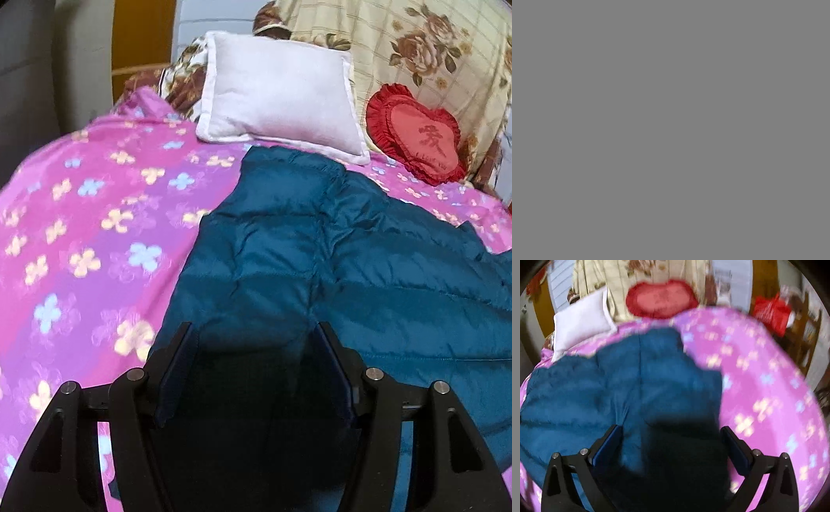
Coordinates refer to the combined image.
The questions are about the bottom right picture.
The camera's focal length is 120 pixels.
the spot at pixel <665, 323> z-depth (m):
0.524
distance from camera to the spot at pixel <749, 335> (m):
0.322
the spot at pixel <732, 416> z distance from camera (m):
0.168
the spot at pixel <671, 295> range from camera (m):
0.535
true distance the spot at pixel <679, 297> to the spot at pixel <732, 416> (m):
0.716
